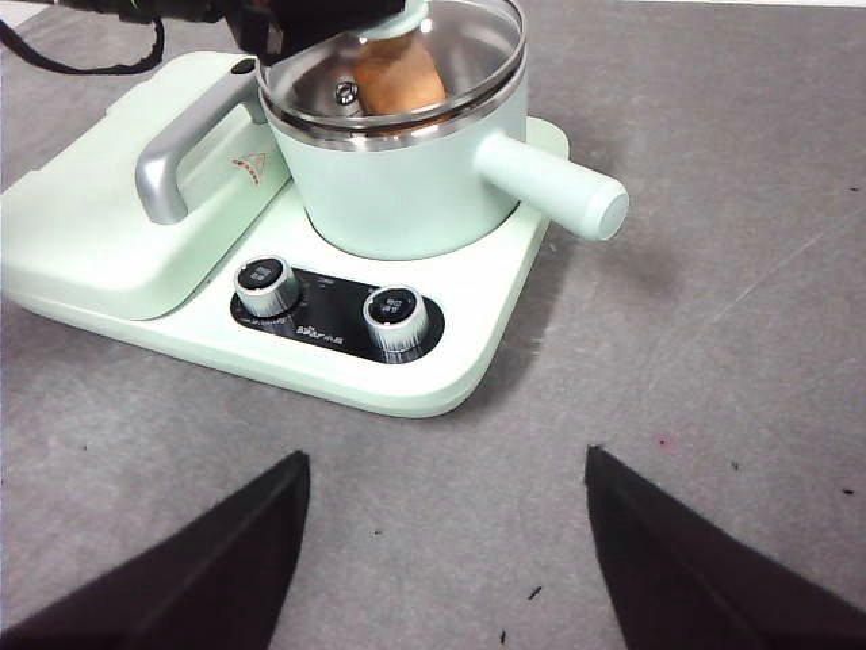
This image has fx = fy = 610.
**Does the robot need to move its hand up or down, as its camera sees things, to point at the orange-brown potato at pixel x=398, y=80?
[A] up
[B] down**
[A]

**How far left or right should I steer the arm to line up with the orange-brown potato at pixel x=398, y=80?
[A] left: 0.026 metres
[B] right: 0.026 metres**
[A]

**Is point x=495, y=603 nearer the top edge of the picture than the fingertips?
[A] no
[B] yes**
[A]

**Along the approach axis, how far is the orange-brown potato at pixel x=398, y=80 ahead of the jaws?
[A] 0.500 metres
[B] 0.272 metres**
[B]

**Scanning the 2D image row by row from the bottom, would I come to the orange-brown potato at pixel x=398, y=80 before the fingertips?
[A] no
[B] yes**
[A]

